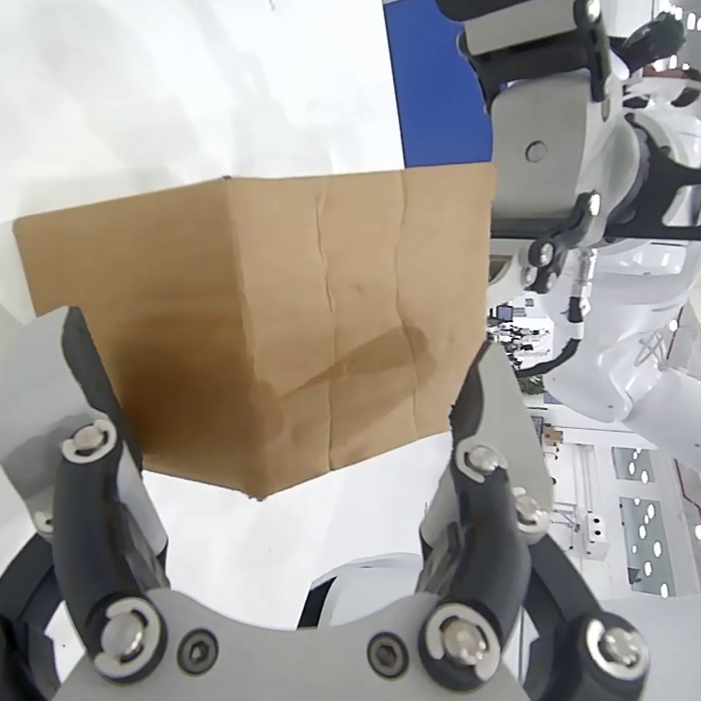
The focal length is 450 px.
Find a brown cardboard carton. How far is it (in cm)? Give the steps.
Pixel: (281, 330)
Opposite edges: (252, 178), (271, 493)
Size in the image = √((271 − 252)² + (493 − 178)²) = 316 px
Actual size ≈ 7.6 cm
Distance from the camera = focal length × actual size ÷ size in the image = 450 × 7.6 ÷ 316 = 10.8 cm
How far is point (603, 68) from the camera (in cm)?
15.8
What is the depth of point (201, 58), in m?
0.216
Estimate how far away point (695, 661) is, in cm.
33.3
